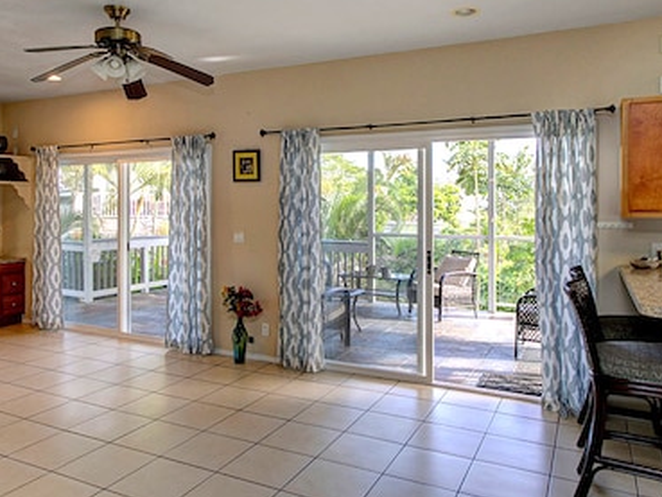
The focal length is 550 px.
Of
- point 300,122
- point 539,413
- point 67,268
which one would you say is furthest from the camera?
point 67,268

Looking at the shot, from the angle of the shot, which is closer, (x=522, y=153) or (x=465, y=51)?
(x=465, y=51)

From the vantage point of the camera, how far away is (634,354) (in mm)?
2748

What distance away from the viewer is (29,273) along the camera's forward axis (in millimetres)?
6684

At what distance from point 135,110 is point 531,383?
472cm

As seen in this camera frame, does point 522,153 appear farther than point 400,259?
Yes

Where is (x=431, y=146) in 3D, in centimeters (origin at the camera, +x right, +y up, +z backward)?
(83, 86, -451)

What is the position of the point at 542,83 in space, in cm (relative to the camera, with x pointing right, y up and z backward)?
(156, 123, -403)

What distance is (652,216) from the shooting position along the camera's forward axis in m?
3.55

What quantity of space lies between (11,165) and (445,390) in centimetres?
552

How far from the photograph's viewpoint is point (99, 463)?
3231mm

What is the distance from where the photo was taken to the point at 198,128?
5.44 m

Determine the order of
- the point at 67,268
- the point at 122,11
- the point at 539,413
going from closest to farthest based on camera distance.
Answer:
the point at 122,11
the point at 539,413
the point at 67,268

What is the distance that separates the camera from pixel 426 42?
13.8 ft

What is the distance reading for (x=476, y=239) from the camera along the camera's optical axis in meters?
7.18

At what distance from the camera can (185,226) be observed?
17.8 ft

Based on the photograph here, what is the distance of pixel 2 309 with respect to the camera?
21.2ft

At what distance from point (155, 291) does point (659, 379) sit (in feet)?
17.3

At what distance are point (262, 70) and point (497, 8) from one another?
236 cm

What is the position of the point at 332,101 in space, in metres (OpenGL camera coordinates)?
(0.01, 1.32, -4.78)

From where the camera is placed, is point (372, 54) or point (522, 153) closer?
point (372, 54)

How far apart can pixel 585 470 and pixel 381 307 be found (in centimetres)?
228

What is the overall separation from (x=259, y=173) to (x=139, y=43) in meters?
2.00
